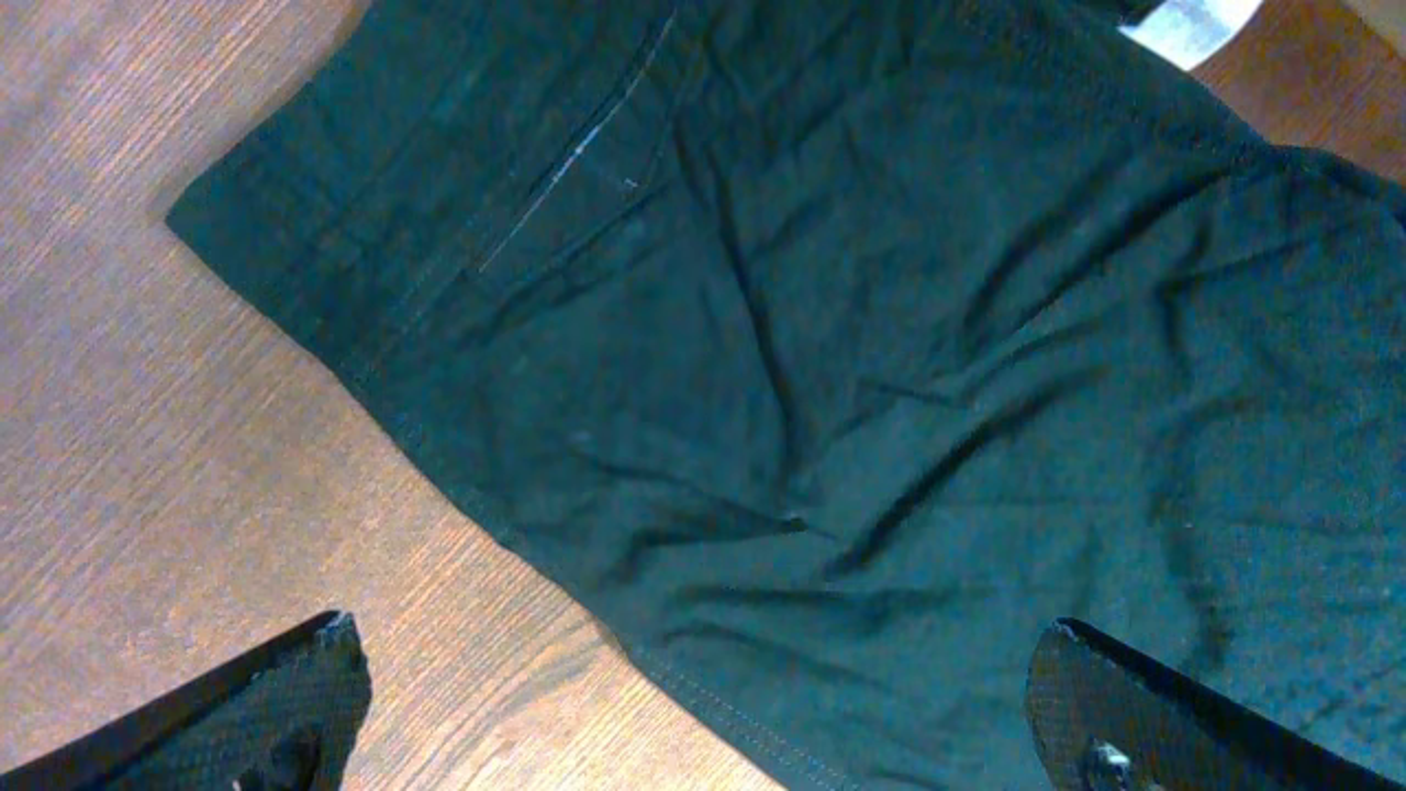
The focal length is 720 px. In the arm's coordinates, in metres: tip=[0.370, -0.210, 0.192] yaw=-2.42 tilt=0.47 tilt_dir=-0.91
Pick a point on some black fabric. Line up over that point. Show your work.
Black fabric: at (838, 304)
Going straight down, the gripper lands at: (682, 497)
Gap right in the picture ~ 0.064 m
Gap up in the picture ~ 0.080 m
Picture right, in the arm's axes = (cos(yaw), sin(yaw)) = (cos(-2.42), sin(-2.42)) = (-0.751, -0.661)
Picture up, in the arm's axes = (-sin(yaw), cos(yaw)) = (0.661, -0.751)
Move = gap right * picture right + gap up * picture up = 0.064 * (-0.751, -0.661) + 0.080 * (0.661, -0.751) = (0.005, -0.102) m
Goal = tip + move = (0.370, -0.210) + (0.005, -0.102) = (0.375, -0.312) m
Length of the move = sqrt(0.005**2 + (-0.102)**2) = 0.102 m
Lined up before moving (within 0.02 m)? 0.102 >= 0.02, so no
